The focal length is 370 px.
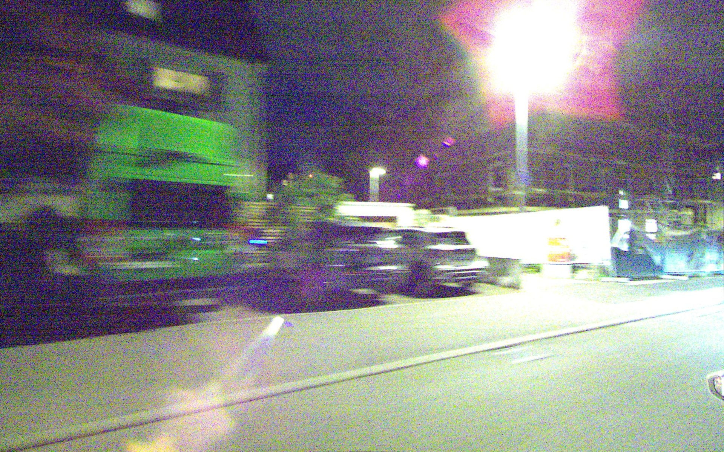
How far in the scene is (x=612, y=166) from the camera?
22679 mm

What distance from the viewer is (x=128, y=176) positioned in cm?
513

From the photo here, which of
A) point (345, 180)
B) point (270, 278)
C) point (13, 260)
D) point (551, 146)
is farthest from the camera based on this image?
point (345, 180)

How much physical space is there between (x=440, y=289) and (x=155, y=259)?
6514 millimetres

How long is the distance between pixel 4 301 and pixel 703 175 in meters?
45.4

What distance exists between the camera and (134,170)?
17.0 ft

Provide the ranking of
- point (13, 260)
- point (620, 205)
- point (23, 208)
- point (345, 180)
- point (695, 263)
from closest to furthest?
point (13, 260), point (23, 208), point (695, 263), point (620, 205), point (345, 180)

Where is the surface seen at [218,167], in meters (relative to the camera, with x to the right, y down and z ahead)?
(-2.32, -0.94, 5.89)

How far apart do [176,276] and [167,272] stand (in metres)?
0.13

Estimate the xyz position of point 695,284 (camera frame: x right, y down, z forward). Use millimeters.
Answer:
(9881, 1595, 11077)

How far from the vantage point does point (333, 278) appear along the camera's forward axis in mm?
7036

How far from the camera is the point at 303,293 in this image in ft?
27.5

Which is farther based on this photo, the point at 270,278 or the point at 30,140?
the point at 270,278

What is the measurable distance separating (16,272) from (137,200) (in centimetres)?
350

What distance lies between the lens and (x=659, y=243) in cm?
1362

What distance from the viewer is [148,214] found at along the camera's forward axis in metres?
5.32

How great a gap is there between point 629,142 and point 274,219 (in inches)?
839

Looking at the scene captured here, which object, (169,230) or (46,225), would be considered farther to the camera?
(46,225)

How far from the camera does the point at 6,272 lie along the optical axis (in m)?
6.32

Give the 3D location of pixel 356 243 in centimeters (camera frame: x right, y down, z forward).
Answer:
(-16, 28, 732)

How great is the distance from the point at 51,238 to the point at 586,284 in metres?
14.4

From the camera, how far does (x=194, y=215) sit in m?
5.72

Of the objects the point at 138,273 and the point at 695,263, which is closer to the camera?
the point at 138,273
